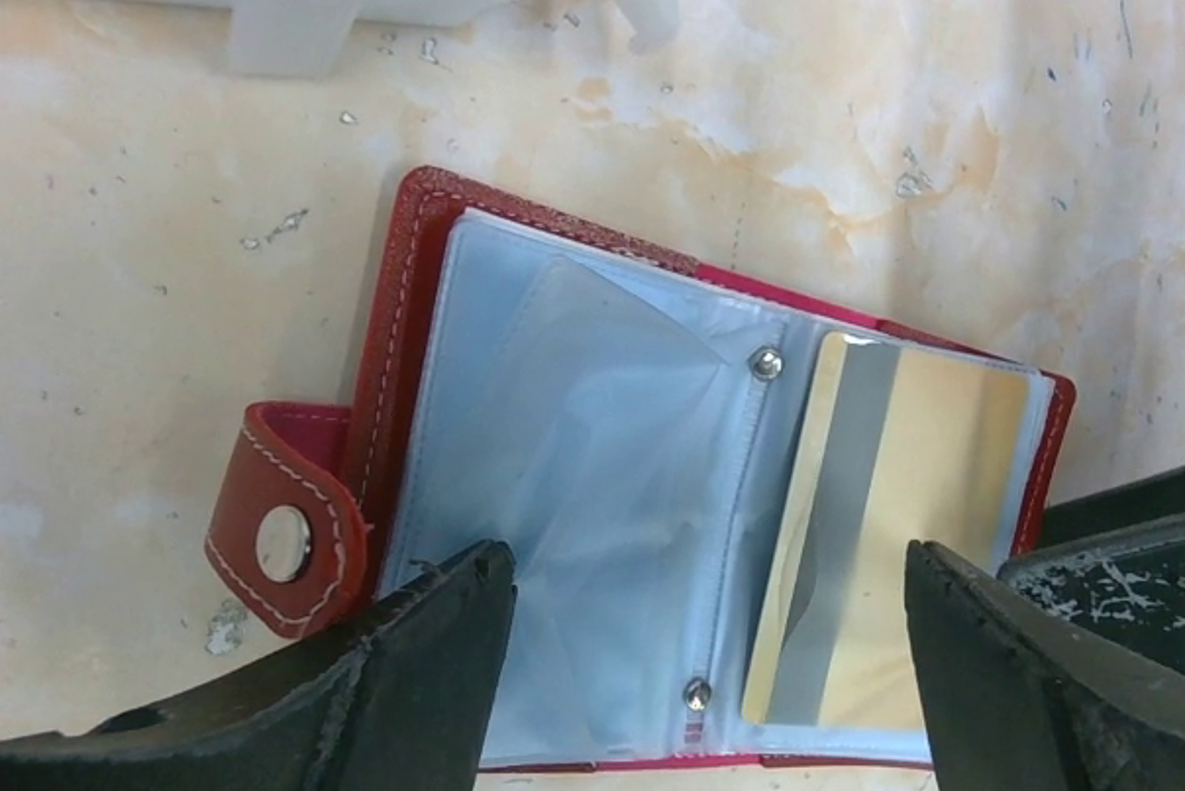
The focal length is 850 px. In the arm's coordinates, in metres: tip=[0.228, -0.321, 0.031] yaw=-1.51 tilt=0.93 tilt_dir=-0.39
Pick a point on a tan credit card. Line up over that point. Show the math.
Tan credit card: pixel (913, 411)
Where the gripper would land: (645, 543)
Offset right in the picture ≈ 0.059 m
Offset up in the picture ≈ 0.026 m
Picture right, in the arm's axes = (cos(yaw), sin(yaw)) = (cos(-1.51), sin(-1.51)) = (0.061, -0.998)
Picture up, in the arm's axes = (-sin(yaw), cos(yaw)) = (0.998, 0.061)
Move = offset right × picture right + offset up × picture up = 0.059 × (0.061, -0.998) + 0.026 × (0.998, 0.061) = (0.030, -0.057) m
Goal = tip + move = (0.228, -0.321) + (0.030, -0.057) = (0.258, -0.378) m
Distance to move = √(0.030² + (-0.057)²) = 0.064 m
Lined up before moving (within 0.02 m)? 0.064 ≥ 0.02, so no
